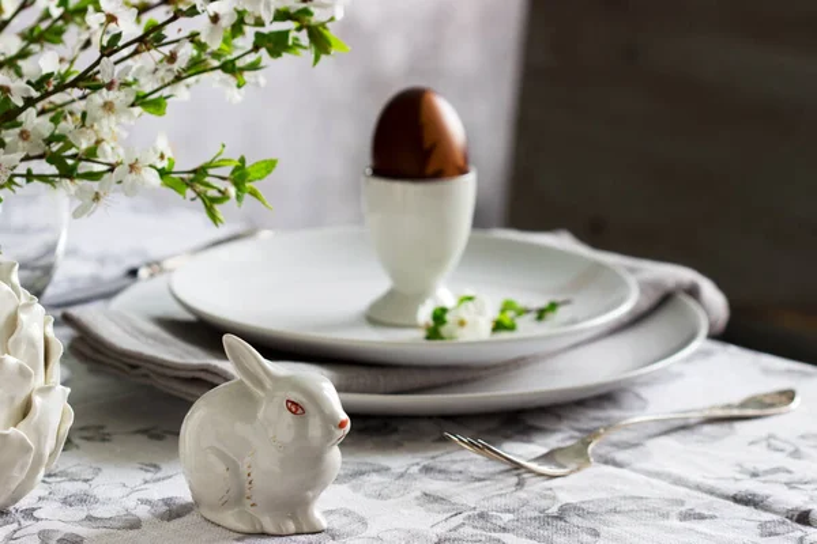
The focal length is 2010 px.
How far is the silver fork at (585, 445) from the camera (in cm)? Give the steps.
Edges: (455, 443), (801, 398)
Actual size across the line of sight ~ 13.9 cm
Size in pixels = sqrt((801 - 455)**2 + (443 - 398)**2) = 349 px
Depth = focal length * actual size / size in pixels = 2010 * 13.9 / 349 = 80.1 cm
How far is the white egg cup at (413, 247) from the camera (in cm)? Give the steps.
Edges: (420, 180), (420, 326)
Actual size across the line of sight ~ 6.6 cm
Size in pixels = 326 - 180 = 146 px
Depth = focal length * actual size / size in pixels = 2010 * 6.6 / 146 = 90.9 cm
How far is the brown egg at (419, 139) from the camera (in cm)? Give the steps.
Edges: (371, 140), (467, 140)
Actual size across the line of sight ~ 4.3 cm
Size in pixels = 467 - 371 = 96 px
Depth = focal length * actual size / size in pixels = 2010 * 4.3 / 96 = 90.0 cm
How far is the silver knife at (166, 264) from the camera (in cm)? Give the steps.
Edges: (44, 306), (264, 231)
Actual size across the line of sight ~ 11.2 cm
Size in pixels = sqrt((264 - 44)**2 + (306 - 231)**2) = 232 px
Depth = focal length * actual size / size in pixels = 2010 * 11.2 / 232 = 97.0 cm
